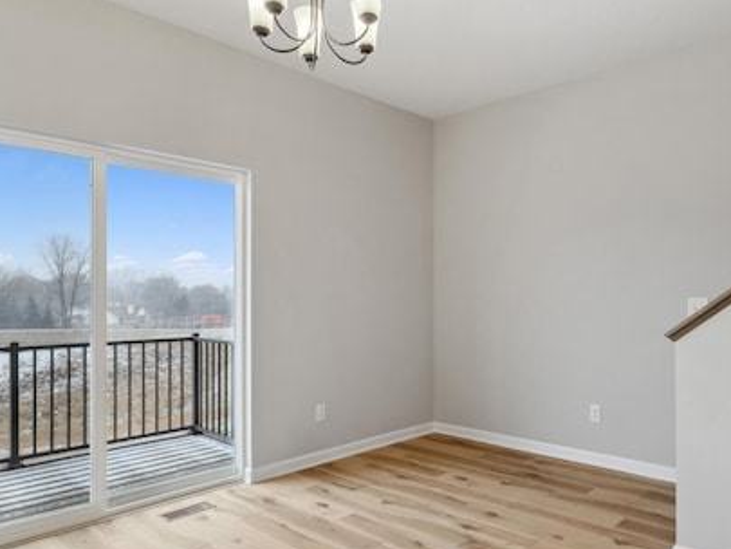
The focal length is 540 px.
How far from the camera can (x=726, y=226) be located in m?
3.15

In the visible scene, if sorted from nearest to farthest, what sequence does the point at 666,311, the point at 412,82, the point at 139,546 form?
1. the point at 139,546
2. the point at 666,311
3. the point at 412,82

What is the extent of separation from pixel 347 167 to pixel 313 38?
2.03 metres

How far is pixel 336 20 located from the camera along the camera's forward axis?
320 centimetres

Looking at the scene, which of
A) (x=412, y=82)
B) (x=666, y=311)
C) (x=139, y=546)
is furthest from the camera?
(x=412, y=82)

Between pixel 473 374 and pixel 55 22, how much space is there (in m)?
3.64

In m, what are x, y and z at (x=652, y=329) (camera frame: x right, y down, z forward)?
(1.93, 0.37, 3.44)

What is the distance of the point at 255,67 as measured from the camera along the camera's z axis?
375 cm

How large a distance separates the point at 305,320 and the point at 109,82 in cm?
188

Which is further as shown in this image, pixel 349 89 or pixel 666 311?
pixel 349 89

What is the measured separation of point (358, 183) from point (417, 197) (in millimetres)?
701

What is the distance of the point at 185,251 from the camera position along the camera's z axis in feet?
11.7

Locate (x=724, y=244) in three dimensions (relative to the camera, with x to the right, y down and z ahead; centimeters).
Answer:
(223, -19, 316)

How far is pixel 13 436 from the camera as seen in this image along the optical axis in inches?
120

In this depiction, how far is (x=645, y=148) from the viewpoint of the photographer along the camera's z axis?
3.53m

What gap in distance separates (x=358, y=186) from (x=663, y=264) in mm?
2309

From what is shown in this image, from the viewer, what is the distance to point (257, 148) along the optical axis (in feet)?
12.3

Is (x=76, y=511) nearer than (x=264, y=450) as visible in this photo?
Yes

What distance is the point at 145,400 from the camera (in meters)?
3.82

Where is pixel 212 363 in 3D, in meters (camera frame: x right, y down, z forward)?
(-1.07, 0.64, 3.96)

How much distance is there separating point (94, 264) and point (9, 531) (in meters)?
1.39

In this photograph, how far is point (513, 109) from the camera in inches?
169

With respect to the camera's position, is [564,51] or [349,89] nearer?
[564,51]
